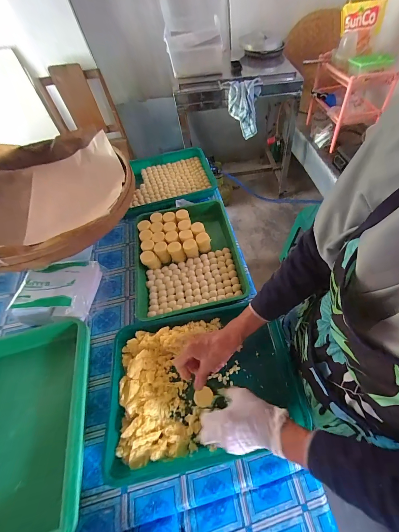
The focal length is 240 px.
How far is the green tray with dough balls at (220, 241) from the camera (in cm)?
65.0
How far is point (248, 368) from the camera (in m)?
0.46
